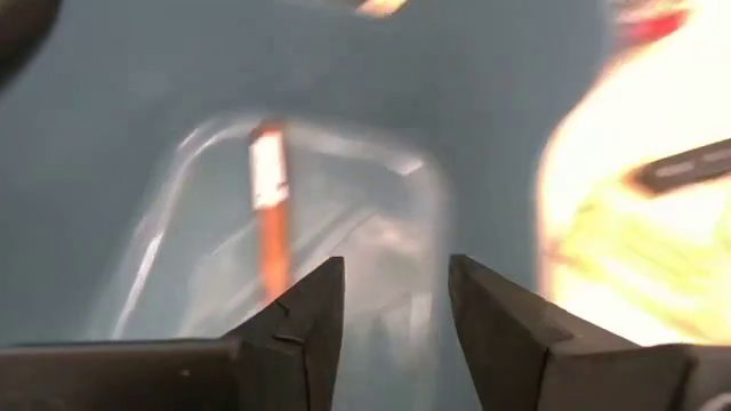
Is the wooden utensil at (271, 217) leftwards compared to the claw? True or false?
true
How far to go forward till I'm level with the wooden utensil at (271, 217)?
About 8.7 centimeters along the axis.
